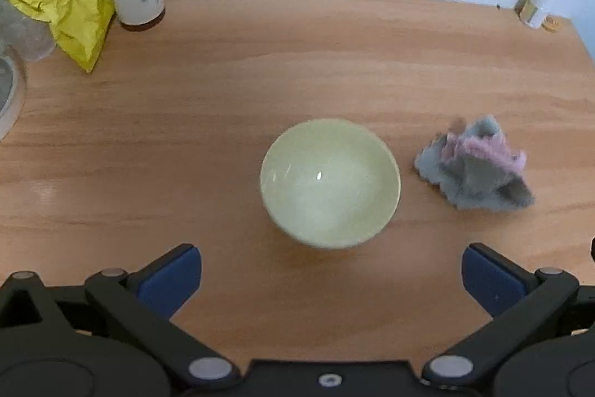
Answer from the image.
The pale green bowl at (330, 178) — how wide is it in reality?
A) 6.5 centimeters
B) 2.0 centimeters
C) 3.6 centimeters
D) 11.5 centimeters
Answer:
D
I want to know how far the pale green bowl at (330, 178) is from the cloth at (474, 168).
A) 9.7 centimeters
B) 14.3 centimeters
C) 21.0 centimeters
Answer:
B
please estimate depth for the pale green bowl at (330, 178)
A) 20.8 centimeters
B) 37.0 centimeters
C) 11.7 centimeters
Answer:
B
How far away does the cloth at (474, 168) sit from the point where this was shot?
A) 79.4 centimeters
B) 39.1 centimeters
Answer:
B
